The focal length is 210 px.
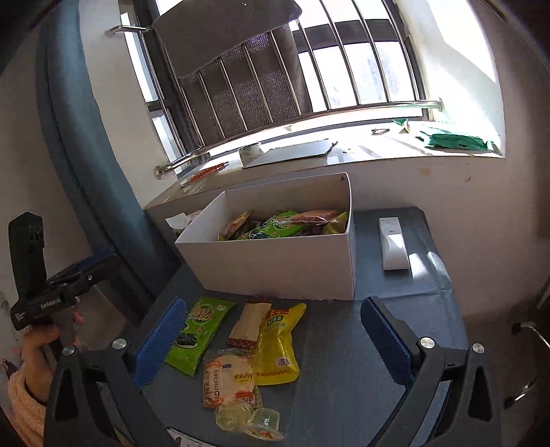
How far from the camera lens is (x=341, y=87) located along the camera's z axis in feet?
2.129

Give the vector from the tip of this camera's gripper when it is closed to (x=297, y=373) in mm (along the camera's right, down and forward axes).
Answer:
(29, 116, 71)

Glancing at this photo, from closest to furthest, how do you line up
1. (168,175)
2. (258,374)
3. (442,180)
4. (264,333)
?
(258,374) → (264,333) → (442,180) → (168,175)

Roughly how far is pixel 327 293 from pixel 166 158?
0.955 meters

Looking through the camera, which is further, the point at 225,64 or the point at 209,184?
the point at 225,64

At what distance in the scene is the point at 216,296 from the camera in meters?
0.381

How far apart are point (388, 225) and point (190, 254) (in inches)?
14.62

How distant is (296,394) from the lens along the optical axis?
0.197 meters

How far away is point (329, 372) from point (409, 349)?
0.192m

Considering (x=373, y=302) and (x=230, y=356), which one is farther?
(x=230, y=356)

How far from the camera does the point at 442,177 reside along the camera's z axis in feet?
1.162

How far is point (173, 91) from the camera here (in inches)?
34.17

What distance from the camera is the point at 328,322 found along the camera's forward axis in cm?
27.0

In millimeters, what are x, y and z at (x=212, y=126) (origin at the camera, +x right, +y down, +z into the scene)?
(-283, -541, 904)

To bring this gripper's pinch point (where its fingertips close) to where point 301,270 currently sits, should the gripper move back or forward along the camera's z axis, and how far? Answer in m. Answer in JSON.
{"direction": "forward", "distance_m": 0.146}

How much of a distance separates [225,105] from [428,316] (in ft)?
3.370

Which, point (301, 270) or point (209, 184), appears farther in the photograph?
point (209, 184)

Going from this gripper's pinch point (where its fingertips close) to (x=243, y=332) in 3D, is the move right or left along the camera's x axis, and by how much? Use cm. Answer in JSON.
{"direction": "left", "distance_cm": 4.0}

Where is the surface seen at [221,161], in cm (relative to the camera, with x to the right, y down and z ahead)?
(-24.2, -37.2, 96.7)

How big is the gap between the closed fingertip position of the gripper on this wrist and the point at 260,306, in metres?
0.181

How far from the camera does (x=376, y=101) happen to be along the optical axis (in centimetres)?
63.4

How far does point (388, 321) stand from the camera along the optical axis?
0.077 metres

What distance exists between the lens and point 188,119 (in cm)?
90.3

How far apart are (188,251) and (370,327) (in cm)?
31.2

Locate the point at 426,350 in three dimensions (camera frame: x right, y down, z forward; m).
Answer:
(0.058, 0.043, 0.055)

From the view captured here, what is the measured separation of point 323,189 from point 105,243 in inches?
30.22

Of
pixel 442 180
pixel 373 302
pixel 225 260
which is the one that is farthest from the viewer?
pixel 442 180
